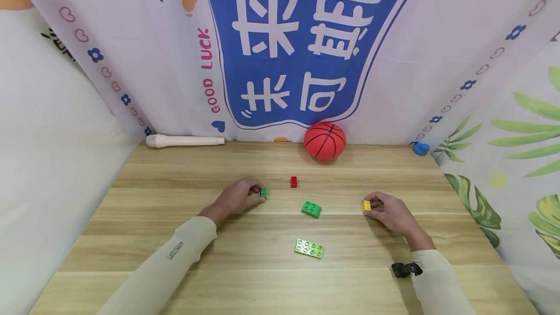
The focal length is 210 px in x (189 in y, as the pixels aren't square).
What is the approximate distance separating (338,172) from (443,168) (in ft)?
1.183

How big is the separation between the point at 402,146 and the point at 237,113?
605mm

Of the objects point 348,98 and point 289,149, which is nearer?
point 348,98

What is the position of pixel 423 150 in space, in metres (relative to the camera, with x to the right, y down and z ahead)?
(0.475, -0.031, 0.729)

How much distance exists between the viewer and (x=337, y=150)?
625mm

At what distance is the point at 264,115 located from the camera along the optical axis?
62.4cm

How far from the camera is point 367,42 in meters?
0.480

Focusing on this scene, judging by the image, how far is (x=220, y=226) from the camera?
51.9 centimetres

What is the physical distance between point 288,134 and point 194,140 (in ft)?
1.008

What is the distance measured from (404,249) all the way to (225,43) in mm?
670

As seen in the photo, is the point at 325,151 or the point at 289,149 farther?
the point at 289,149

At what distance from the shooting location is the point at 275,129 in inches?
27.15

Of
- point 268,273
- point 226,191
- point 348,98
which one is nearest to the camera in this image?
point 268,273

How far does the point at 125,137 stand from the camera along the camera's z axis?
0.628 m

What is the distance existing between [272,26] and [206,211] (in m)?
0.436

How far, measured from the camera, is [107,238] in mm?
484

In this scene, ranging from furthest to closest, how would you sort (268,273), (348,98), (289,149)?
(289,149) → (348,98) → (268,273)

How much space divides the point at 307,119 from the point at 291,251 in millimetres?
414

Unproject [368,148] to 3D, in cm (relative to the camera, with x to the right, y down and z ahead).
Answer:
(29.6, -3.8, 76.2)

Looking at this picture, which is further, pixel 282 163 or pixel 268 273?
pixel 282 163

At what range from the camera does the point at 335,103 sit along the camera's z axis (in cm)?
62.1

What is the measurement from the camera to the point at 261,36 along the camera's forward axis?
0.417 meters

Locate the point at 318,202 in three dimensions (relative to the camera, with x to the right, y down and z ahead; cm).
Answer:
(9.0, 13.8, 58.6)
